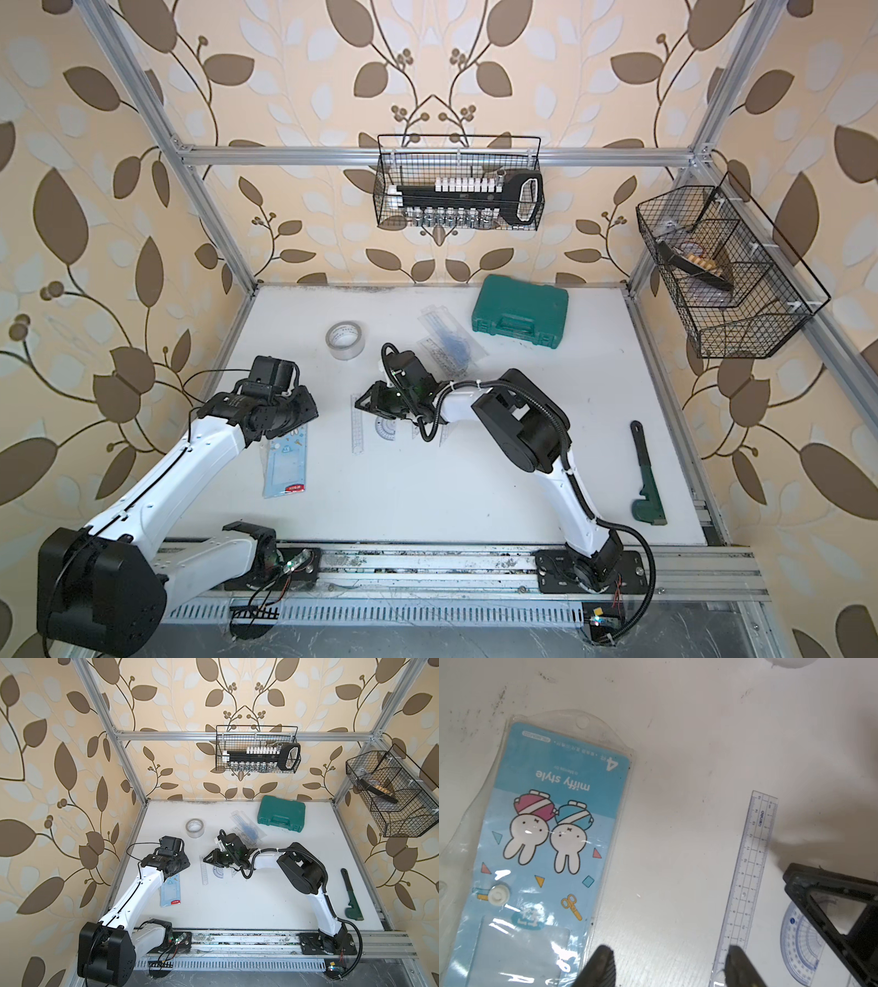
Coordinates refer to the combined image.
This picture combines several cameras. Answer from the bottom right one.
Would the gripper have to move left or right to meet the ruler at (746, 891)?
right
depth from camera for the ruler at (746, 891)
Answer in centimeters.
22.0
